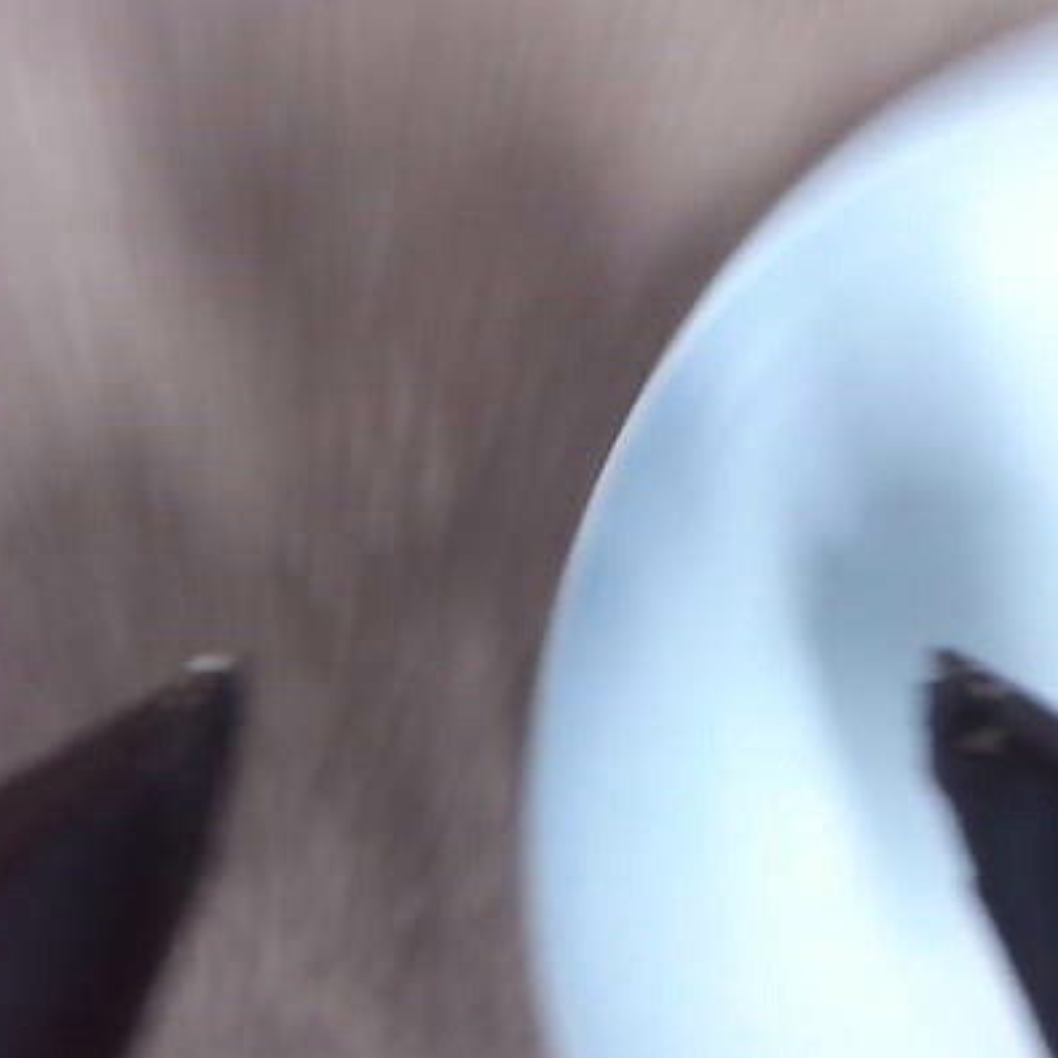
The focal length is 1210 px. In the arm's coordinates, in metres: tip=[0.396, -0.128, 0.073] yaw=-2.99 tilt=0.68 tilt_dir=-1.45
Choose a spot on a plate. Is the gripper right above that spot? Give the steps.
Plate: at (1048, 478)
Going straight down, the gripper lands at: (578, 732)
Gap right in the image ≈ 0.073 m
Gap up in the image ≈ 0.038 m
Image right, in the arm's axes = (cos(yaw), sin(yaw)) = (cos(-2.99), sin(-2.99)) = (-0.989, -0.151)
Image up, in the arm's axes = (-sin(yaw), cos(yaw)) = (0.151, -0.989)
Move = gap right * image right + gap up * image up = 0.073 * (-0.989, -0.151) + 0.038 * (0.151, -0.989) = (-0.066, -0.049) m
Goal = tip + move = (0.396, -0.128) + (-0.066, -0.049) = (0.330, -0.177) m
Distance to move = sqrt((-0.066)^2 + (-0.049)^2) = 0.082 m
Lined up (within 0.02 m)? 0.082 >= 0.02, so no
